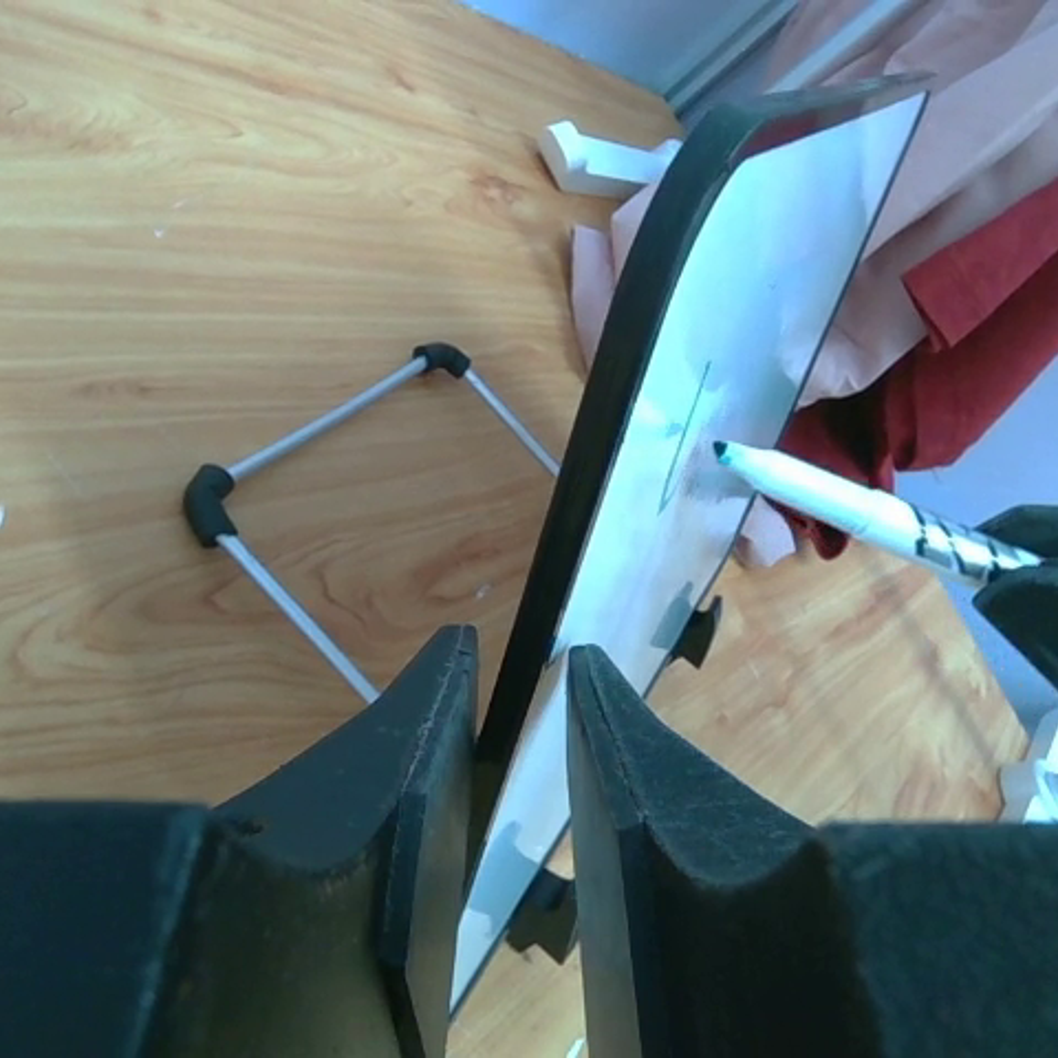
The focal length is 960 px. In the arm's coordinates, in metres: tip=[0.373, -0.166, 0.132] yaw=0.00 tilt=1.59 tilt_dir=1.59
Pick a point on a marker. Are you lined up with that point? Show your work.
Marker: at (880, 519)
Going straight down, the gripper lands at: (519, 657)
Offset right in the image ≈ 0.050 m
Offset up in the image ≈ 0.033 m
Image right, in the arm's axes = (cos(yaw), sin(yaw)) = (cos(0.00), sin(0.00)) = (1.000, 0.000)
Image up, in the arm's axes = (-sin(yaw), cos(yaw)) = (0.000, 1.000)
Move = offset right × image right + offset up × image up = 0.050 × (1.000, 0.000) + 0.033 × (0.000, 1.000) = (0.050, 0.033) m
Target = tip + move = (0.373, -0.166) + (0.050, 0.033) = (0.423, -0.133) m
Distance to move = √(0.050² + 0.033²) = 0.060 m
Lined up (within 0.02 m)? 0.060 ≥ 0.02, so no
